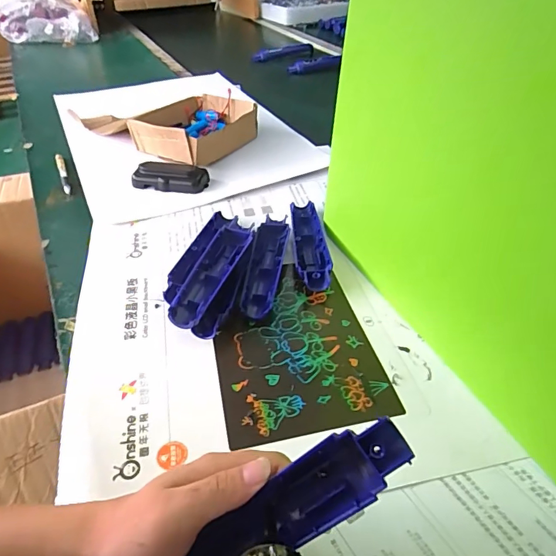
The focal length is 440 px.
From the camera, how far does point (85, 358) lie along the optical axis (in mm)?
405

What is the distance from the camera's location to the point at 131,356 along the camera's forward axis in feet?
1.34

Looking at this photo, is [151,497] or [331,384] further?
[331,384]

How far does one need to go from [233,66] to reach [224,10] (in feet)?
2.58

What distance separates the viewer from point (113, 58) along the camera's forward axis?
1.31 metres

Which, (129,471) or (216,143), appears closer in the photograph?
(129,471)

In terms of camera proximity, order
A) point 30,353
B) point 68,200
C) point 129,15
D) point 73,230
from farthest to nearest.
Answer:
point 129,15 → point 30,353 → point 68,200 → point 73,230

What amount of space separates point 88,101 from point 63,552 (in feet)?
3.29

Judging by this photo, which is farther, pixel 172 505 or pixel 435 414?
pixel 435 414

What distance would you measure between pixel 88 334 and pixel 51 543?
210mm

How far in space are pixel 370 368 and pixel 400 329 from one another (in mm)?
65

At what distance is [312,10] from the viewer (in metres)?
1.51

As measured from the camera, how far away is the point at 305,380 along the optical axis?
39.5 centimetres

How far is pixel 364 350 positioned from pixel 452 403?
0.09 meters

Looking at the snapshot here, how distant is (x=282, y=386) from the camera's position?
1.279 feet

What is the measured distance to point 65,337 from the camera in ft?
1.41

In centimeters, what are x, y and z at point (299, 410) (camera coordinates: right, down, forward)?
(1.8, 11.0, 37.1)

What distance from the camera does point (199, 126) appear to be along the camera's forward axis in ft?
2.58

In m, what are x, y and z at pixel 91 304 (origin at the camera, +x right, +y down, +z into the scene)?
(-0.193, 0.027, 0.459)

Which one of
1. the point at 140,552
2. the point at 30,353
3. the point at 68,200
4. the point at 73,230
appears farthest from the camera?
the point at 30,353

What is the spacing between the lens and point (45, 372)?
945mm

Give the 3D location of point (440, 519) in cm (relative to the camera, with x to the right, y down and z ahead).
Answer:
(11.2, 16.6, 30.8)

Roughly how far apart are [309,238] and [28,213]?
0.67m
